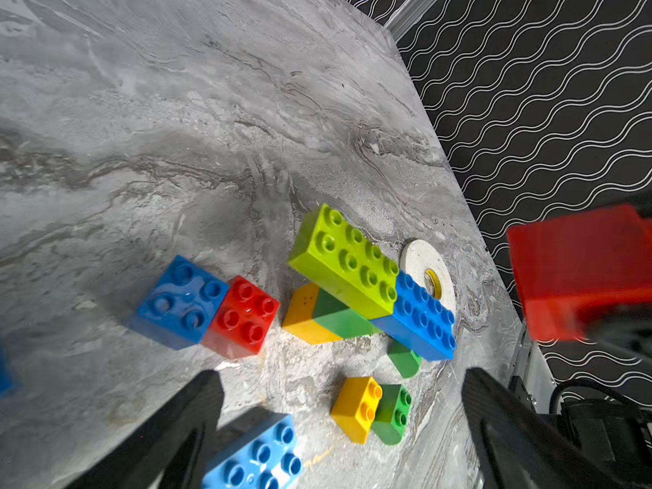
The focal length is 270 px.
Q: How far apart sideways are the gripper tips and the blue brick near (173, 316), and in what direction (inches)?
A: 3.3 inches to the left
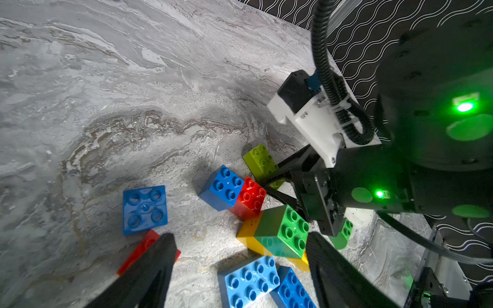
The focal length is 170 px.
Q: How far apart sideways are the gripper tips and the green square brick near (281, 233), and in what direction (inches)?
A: 1.4 inches to the right
